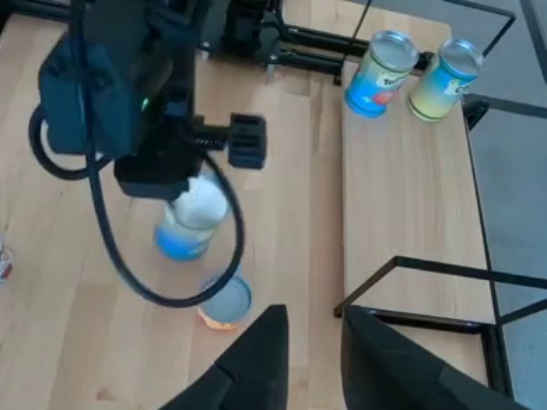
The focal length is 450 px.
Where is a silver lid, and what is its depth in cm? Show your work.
Position in the image: (393, 49)
Opposite edges: (373, 39), (416, 61)
Size in the image = √((416 − 373)² + (61 − 39)²) = 48 px
Real size ≈ 6.5 cm
Depth = focal length × real size / size in the image = 450 × 6.5 / 48 = 60.9 cm
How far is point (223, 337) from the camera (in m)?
0.54
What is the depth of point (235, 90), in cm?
70.3
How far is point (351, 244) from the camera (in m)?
0.58
